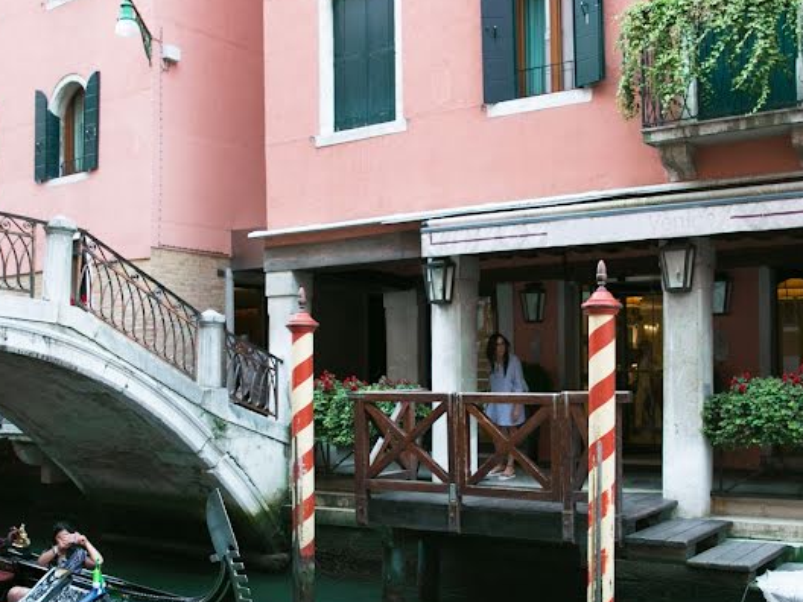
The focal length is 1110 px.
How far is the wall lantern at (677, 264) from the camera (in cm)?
732.8
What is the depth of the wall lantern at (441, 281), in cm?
848.4
